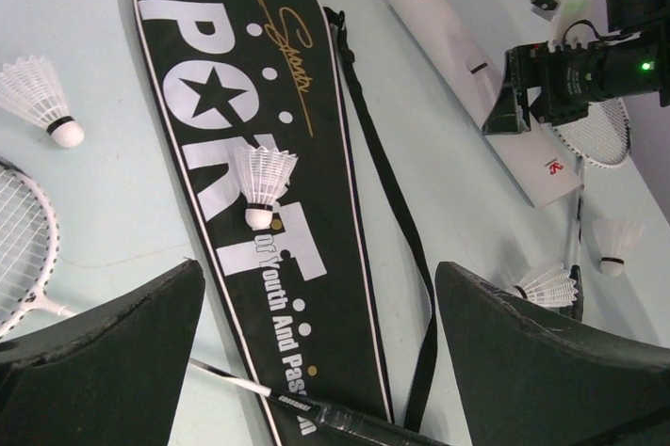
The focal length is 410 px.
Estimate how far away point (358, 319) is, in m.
0.411
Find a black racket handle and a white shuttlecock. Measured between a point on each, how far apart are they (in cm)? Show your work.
Black racket handle: pixel (356, 425), depth: about 35.2 cm
White shuttlecock: pixel (24, 88), depth: about 35.3 cm
Difference across the image: about 41.6 cm
Depth difference = 35.3 - 35.2 = 0.1 cm
Total distance = sqrt(difference across the image^2 + depth difference^2) = sqrt(41.6^2 + 0.1^2) = 41.6 cm
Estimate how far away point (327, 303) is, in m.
0.407
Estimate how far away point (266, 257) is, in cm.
40.5
